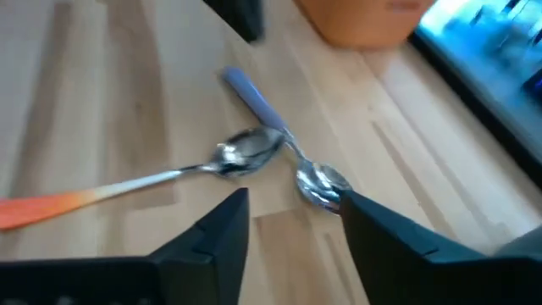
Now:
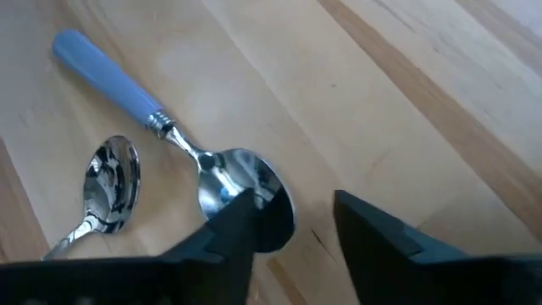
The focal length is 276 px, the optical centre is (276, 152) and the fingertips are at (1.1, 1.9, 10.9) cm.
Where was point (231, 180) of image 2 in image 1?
[326, 178]
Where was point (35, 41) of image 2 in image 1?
[210, 63]
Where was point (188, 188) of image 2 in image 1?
[287, 174]
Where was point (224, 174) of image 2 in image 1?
[322, 174]
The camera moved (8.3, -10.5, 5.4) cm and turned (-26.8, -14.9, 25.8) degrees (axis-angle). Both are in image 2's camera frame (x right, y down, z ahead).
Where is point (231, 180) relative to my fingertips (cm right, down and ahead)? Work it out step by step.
Match in image 1: (326, 178)
Lens distortion: small
With the camera's turn undone = (326, 178) rotated by (26.8, 14.9, -25.8) degrees = (388, -5)
Parallax in y = -5 − 180 = -185 px
Pixels from centre = -5 − 152 = -157 px
Depth = (focal length × move down − pixels from centre × move ahead) ÷ parallax = (276 × (-10.5) − (-157) × 5.4) ÷ (-185) = (-2898 − (-847.8)) ÷ (-185) = -2050.2 ÷ (-185) = 11.1 cm
Right of the camera = (x − centre x) × depth ÷ focal length = (231 − 276) × 11.1 ÷ 276 = -1.8 cm
Down from the camera = (y − centre y) × depth ÷ focal length = (180 − 152) × 11.1 ÷ 276 = 1.1 cm
Offset = (right, down, depth) − fingertips = (-1.8, 1.1, 11.1) − (1.1, 1.9, 10.9) = (-2.9, -0.8, 0.2) cm
Between the fingers? maybe
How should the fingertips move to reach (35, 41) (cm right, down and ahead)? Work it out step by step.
Match in image 1: (210, 63)
Lens distortion: small
With the camera's turn undone = (210, 63) rotated by (26.8, 14.9, -25.8) degrees = (201, -69)
Parallax in x = 201 − 35 = 166 px
Pixels from centre = 201 − 276 = -75 px
Depth = (focal length × move right − pixels from centre × move ahead) ÷ parallax = (276 × 8.3 − (-75) × 5.4) ÷ 166 = (2290.8 − (-405)) ÷ 166 = 2695.8 ÷ 166 = 16.2 cm
Right of the camera ≈ -14.3 cm
Down from the camera ≈ -6.7 cm
Offset = (right, down, depth) − fingertips = (-14.3, -6.7, 16.2) − (1.1, 1.9, 10.9) = (-15.4, -8.6, 5.3) cm
Between the fingers? no
